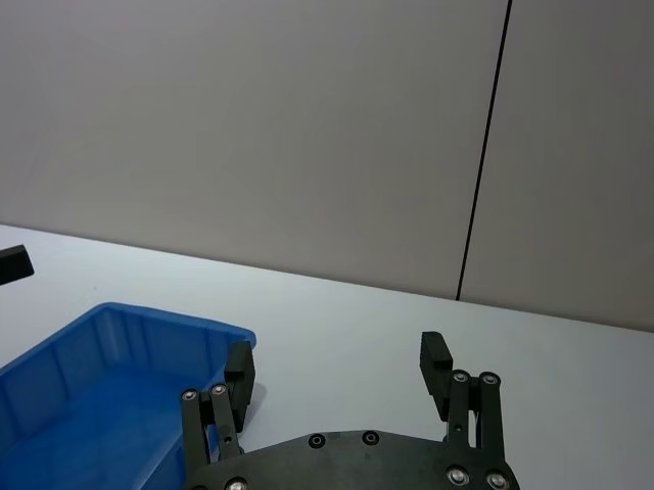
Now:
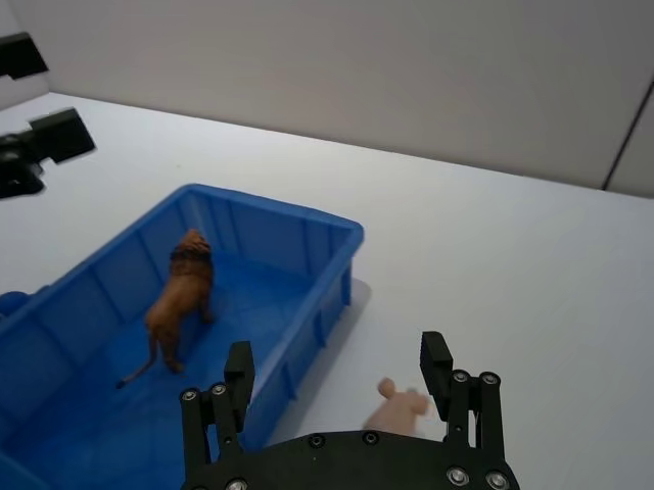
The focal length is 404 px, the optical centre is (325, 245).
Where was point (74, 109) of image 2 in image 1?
[22, 245]
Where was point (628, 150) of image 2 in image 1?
[464, 268]
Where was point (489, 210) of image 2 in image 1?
[367, 318]
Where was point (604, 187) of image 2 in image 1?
[457, 298]
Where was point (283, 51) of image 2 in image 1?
[198, 192]
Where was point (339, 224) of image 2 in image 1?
[236, 332]
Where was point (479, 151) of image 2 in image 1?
[360, 271]
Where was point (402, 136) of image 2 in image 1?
[298, 260]
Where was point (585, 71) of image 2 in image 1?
[423, 213]
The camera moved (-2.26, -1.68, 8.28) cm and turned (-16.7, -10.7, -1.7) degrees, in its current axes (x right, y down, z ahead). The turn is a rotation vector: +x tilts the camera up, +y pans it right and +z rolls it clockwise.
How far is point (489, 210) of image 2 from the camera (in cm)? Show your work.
In image 1: (367, 318)
Lens distortion: small
With the camera's turn undone = (367, 318) rotated by (16.7, 10.7, 1.7) degrees = (445, 202)
Shift in x = 445 - 489 = -44 px
Pixels from centre = 445 - 325 = 120 px
Depth = (focal length * move right - pixels from centre * move ahead) / shift = (404 * (-2.26) - 120 * 8.28) / (-44) = (-913.04 - 993.6) / (-44) = -1906.64 / (-44) = 43.3 cm
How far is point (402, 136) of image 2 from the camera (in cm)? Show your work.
In image 1: (298, 260)
Lens distortion: small
With the camera's turn undone = (298, 260) rotated by (16.7, 10.7, 1.7) degrees = (376, 140)
Shift in x = 376 - 402 = -26 px
Pixels from centre = 376 - 325 = 51 px
Depth = (focal length * move right - pixels from centre * move ahead) / shift = (404 * (-2.26) - 51 * 8.28) / (-26) = (-913.04 - 422.28) / (-26) = -1335.32 / (-26) = 51.4 cm
